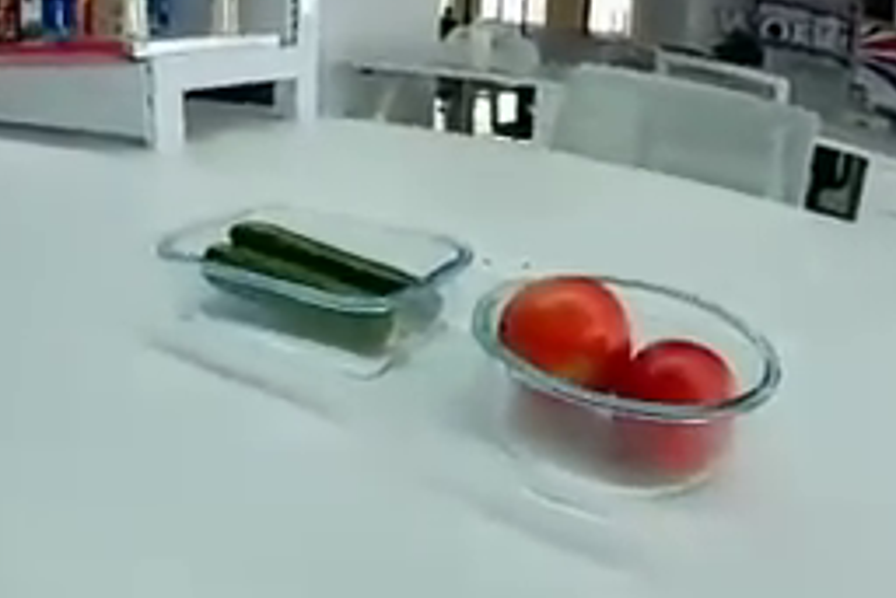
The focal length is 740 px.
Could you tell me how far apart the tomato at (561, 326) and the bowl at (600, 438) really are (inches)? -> approximately 2.8 inches
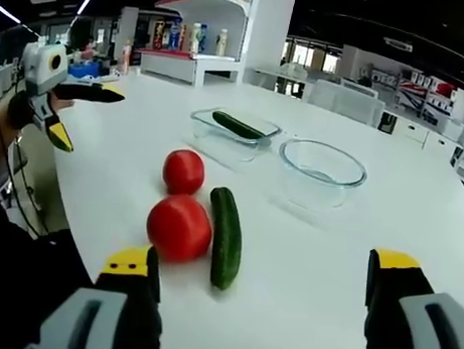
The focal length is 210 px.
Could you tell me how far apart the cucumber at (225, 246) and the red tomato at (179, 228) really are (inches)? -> approximately 2.2 inches
